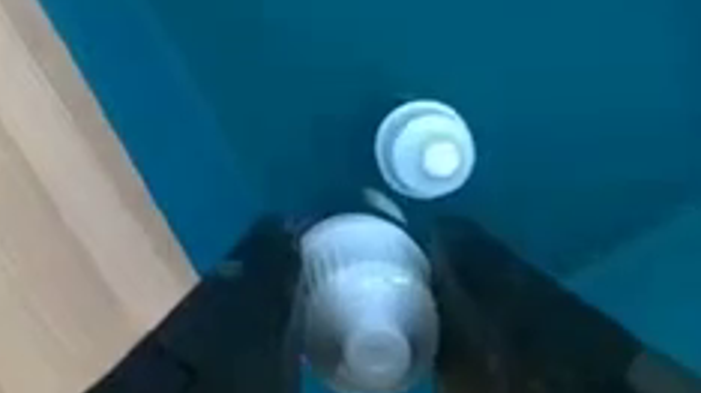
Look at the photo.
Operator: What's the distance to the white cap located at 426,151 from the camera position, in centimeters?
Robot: ~17.7 centimeters
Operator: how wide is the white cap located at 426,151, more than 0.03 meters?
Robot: no
